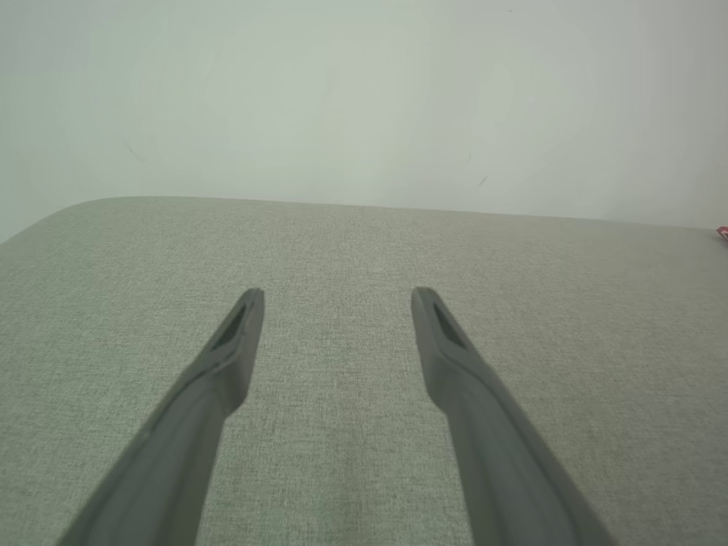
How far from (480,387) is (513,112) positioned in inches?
25.67

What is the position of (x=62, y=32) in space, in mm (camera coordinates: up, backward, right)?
(357, -493, -442)

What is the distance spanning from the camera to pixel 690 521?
0.180 meters

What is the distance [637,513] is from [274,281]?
0.869 ft

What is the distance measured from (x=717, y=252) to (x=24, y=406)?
27.03 inches

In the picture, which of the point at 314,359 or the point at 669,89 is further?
the point at 669,89

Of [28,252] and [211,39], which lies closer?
[28,252]

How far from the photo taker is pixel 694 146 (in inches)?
26.29

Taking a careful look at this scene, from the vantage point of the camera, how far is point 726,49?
59.4cm

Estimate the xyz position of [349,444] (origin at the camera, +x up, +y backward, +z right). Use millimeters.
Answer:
(-91, -190, -7)

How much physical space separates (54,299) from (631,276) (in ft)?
1.686

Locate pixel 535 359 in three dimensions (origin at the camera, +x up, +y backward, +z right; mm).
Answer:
(-60, -255, 117)

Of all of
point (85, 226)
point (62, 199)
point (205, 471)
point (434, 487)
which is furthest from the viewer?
point (62, 199)

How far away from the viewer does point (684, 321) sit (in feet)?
1.025

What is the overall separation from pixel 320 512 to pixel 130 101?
645mm

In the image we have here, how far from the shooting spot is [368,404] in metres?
0.211

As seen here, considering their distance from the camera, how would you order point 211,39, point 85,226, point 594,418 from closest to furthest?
point 594,418 < point 85,226 < point 211,39

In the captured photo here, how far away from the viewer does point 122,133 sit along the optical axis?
22.33 inches

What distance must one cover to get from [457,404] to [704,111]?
0.847 metres

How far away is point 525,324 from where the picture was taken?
285 millimetres

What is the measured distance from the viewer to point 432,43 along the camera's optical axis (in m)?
0.561

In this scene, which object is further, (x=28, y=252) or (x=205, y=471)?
(x=28, y=252)

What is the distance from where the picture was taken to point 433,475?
18.3 centimetres
